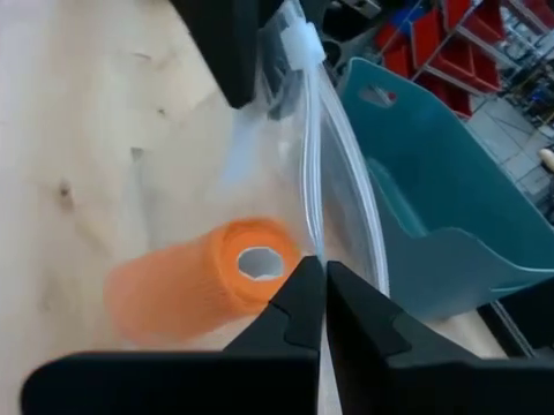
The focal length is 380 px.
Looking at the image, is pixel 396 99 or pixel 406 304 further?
pixel 396 99

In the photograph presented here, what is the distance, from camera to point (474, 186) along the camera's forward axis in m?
0.439

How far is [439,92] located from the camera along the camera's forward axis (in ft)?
10.490

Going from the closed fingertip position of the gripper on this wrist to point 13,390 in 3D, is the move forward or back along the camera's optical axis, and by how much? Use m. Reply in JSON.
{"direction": "forward", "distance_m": 0.069}

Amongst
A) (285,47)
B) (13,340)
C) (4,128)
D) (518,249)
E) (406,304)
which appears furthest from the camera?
(518,249)

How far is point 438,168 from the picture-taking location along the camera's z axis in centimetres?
47.9

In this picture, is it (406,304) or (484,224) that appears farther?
(484,224)

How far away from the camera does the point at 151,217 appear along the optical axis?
11.12 inches

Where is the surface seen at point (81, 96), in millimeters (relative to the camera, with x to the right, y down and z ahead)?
(-169, -96, 328)

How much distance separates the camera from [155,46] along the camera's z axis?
44.4 centimetres

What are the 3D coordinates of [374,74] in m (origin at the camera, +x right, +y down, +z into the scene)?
(0.114, -0.155, 0.431)

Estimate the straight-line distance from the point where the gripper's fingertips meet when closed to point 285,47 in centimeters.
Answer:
7.7

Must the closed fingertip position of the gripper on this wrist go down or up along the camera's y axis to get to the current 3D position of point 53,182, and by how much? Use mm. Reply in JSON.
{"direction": "up", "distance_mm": 36}

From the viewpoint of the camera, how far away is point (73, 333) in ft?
0.675

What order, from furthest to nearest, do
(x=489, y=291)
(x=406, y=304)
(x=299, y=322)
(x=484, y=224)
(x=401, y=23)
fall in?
1. (x=401, y=23)
2. (x=484, y=224)
3. (x=406, y=304)
4. (x=489, y=291)
5. (x=299, y=322)

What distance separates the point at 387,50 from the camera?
3144mm

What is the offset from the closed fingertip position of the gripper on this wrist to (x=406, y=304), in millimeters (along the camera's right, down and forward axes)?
(101, 68, 219)

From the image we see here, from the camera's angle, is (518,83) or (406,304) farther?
(518,83)

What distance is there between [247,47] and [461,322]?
0.389 meters

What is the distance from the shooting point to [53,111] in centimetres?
30.2

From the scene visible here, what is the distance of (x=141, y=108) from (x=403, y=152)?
0.341 metres

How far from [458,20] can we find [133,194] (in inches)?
118.08

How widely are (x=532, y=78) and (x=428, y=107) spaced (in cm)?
412.9

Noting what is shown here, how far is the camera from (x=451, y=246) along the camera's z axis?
273 mm

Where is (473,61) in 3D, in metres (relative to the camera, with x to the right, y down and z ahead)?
(1.658, -1.229, 3.077)

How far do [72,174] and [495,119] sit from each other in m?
4.497

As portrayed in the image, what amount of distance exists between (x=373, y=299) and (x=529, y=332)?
2821 mm
